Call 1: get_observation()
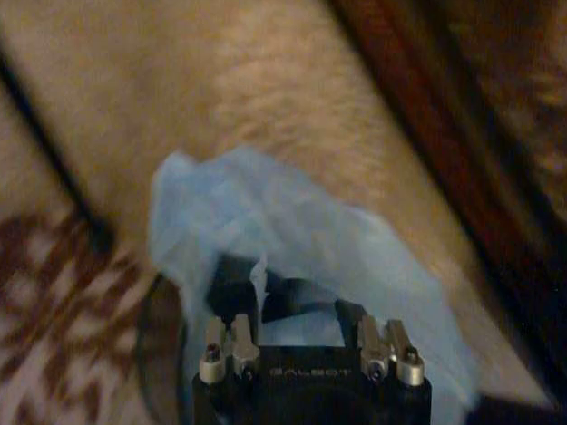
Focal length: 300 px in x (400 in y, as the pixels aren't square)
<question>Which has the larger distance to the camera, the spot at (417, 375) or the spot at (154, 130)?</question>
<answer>The spot at (154, 130)</answer>
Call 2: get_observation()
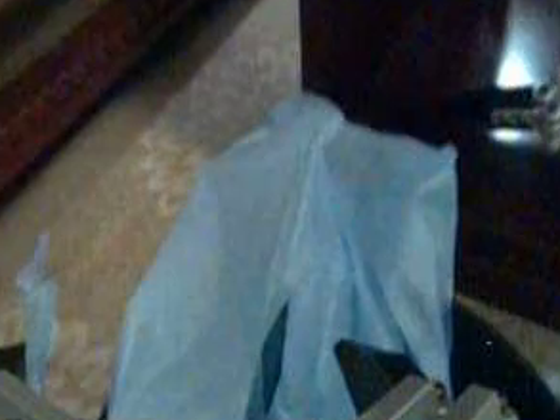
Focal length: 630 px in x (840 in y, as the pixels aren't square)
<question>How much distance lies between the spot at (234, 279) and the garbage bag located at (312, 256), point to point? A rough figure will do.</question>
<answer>About 42 mm</answer>
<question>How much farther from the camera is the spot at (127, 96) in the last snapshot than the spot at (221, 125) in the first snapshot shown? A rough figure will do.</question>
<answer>512 mm</answer>
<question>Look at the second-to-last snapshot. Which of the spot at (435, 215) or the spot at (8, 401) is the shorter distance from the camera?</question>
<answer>The spot at (8, 401)</answer>
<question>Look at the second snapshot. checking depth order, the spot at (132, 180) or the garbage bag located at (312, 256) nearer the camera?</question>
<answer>The garbage bag located at (312, 256)</answer>
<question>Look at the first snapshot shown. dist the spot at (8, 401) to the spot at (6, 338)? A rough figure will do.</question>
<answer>About 53 mm</answer>
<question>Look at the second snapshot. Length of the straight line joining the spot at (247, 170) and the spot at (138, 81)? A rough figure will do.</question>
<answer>About 784 mm</answer>
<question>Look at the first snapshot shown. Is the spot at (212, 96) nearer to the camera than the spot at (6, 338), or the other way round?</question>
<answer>The spot at (6, 338)</answer>
